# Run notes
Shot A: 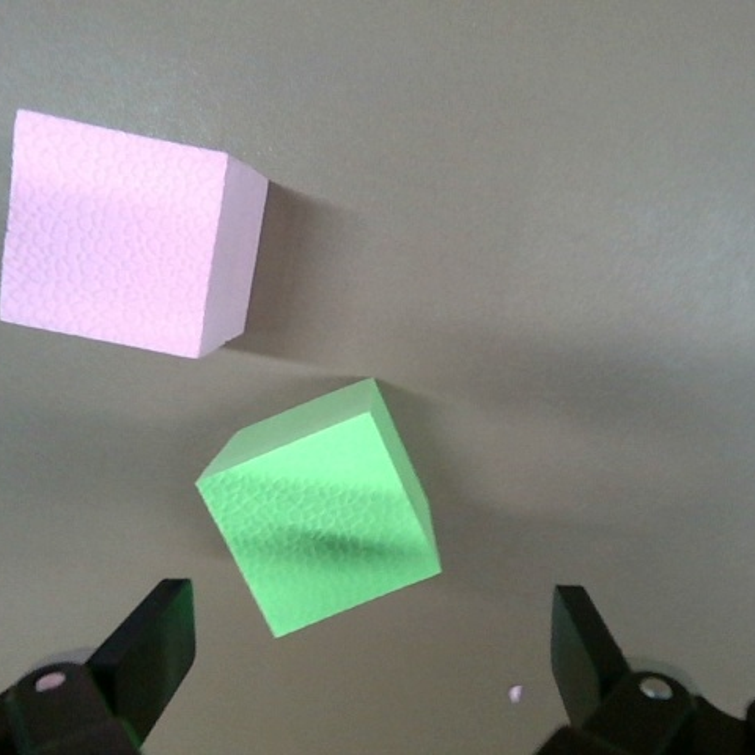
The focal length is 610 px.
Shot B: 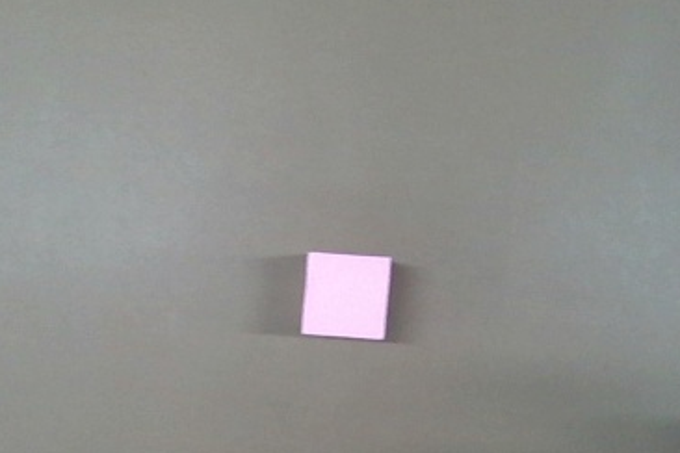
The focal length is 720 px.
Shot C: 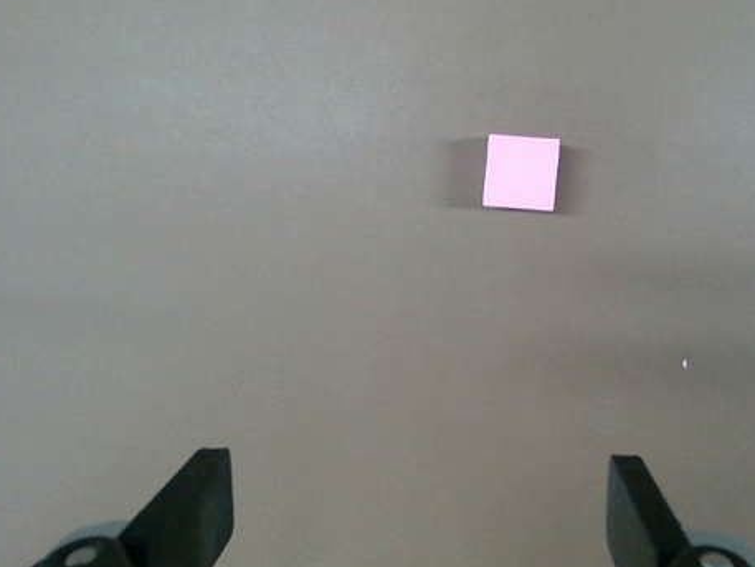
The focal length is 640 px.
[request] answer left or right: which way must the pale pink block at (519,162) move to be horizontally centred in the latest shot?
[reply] left
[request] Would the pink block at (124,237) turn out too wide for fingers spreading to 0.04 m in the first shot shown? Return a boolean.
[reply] True
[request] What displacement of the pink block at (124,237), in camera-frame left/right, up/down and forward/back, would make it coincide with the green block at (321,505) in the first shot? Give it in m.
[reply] right 0.053, down 0.081 and forward 0.021
